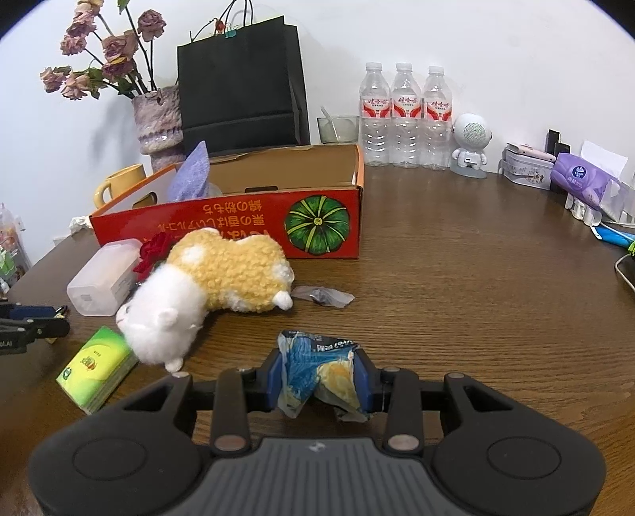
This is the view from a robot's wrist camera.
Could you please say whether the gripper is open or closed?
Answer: It is open.
how far away is the light crinkly wrapper located at [320, 373] from the camera in this shot
(in centimeters) A rough figure will do.
Answer: 12 centimetres.
Give the depth of the point at [429, 334] relative to the camera. (in centimeters) A rough figure will do.
Answer: 20 centimetres.
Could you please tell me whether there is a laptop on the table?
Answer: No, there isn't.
Looking from the camera, how much further away is the point at [189, 120] than the point at [387, 352] (centimeters)? A rough figure will do.
Answer: 32 centimetres.
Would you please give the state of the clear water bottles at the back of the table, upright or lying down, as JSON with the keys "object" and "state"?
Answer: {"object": "water bottles", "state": "upright"}
